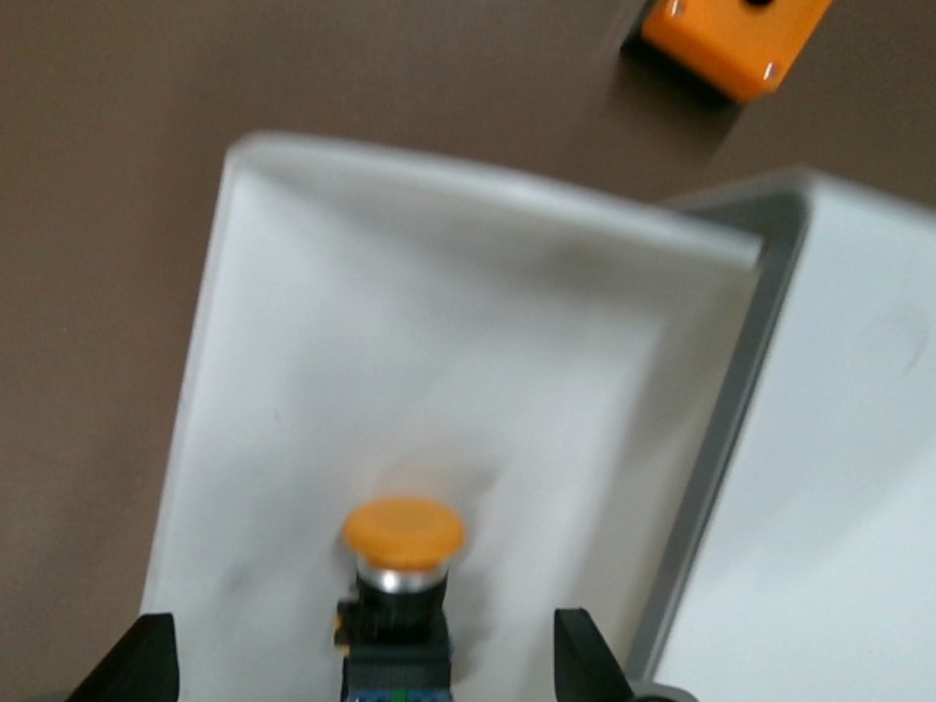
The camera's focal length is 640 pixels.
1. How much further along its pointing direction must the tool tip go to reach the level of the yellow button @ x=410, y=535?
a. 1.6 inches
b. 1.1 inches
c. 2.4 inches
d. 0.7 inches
c. 2.4 inches
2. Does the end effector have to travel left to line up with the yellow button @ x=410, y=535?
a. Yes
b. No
b. No
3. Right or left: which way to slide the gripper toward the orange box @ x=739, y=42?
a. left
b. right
b. right
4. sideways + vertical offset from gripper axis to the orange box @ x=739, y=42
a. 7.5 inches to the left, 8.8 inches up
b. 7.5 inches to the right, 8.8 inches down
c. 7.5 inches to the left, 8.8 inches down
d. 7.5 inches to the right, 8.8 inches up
d. 7.5 inches to the right, 8.8 inches up
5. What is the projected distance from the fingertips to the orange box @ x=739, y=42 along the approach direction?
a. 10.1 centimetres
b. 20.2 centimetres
b. 20.2 centimetres
